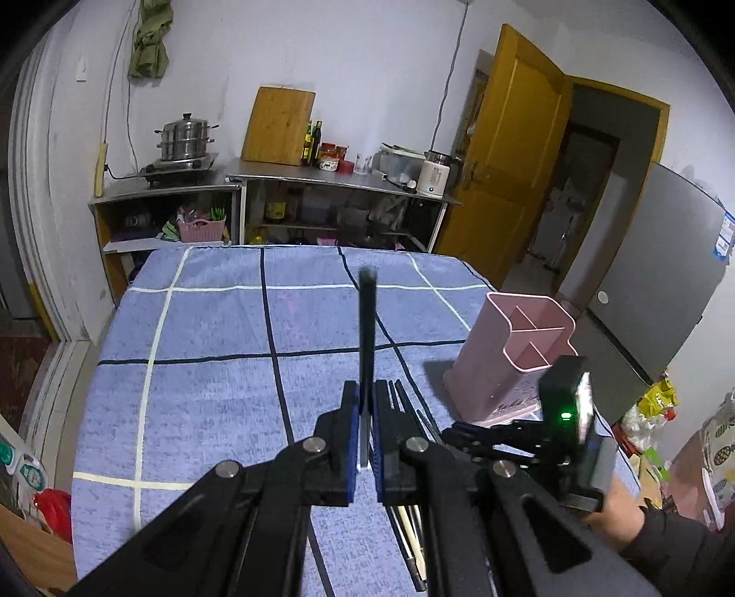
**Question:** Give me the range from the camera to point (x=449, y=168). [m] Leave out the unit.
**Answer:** 1.237

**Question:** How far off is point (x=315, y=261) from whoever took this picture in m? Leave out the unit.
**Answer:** 0.540

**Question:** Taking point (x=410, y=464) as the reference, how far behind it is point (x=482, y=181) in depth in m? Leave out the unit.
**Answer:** 1.364

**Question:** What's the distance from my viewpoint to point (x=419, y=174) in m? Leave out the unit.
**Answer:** 1.403

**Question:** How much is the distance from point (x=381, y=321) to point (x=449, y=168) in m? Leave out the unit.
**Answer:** 1.168

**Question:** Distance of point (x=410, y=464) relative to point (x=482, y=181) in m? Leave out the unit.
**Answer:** 1.745

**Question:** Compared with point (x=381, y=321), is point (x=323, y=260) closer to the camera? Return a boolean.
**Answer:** false

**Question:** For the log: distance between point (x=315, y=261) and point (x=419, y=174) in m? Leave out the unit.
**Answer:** 1.166

